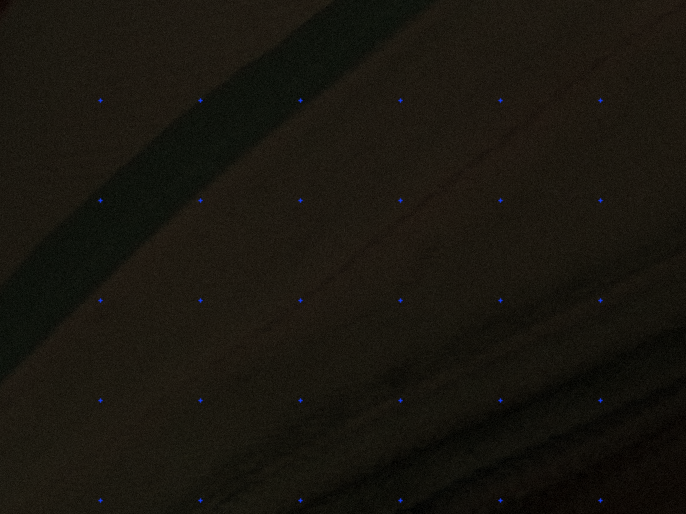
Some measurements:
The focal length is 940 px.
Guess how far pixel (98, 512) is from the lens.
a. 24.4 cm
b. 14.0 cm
b
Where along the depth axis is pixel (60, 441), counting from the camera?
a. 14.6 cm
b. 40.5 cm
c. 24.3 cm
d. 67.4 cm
a
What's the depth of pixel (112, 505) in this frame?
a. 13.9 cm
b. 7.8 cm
a
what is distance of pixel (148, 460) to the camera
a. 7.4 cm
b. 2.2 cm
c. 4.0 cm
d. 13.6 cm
d
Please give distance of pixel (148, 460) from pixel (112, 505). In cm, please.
0.9 cm.
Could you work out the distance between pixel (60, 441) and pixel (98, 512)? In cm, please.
1.3 cm.
